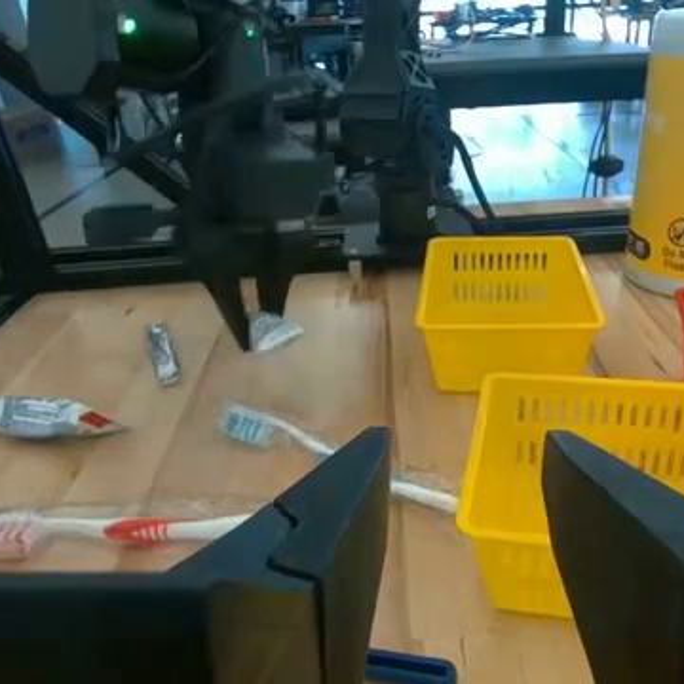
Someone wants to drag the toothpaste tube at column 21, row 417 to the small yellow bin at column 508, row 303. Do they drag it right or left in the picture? Right
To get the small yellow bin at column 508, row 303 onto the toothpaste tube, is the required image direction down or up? Down
